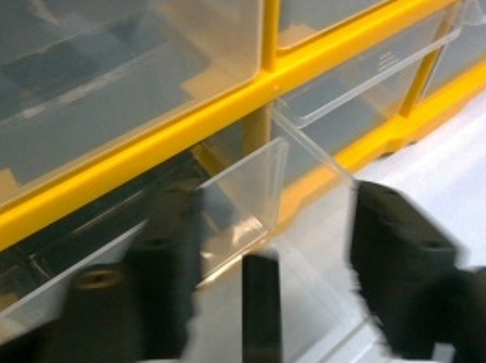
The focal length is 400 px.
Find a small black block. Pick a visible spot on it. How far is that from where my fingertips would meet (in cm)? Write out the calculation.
Where the fingertips would meet: pixel (274, 226), depth ≈ 11.4 cm
Small black block: pixel (261, 321), depth ≈ 17.5 cm
Ahead = object depth − fingertip depth = 17.5 − 11.4 = 6.1 cm
Right of the fingertips ≈ 0.0 cm
Down from the fingertips ≈ 4.6 cm
Straight-line distance = √(ahead² + right² + down²) = √(6.1² + 0.0² + 4.6²) = 7.6 cm
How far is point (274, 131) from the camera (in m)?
0.17
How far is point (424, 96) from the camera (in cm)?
25.9
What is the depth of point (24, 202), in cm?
11.6
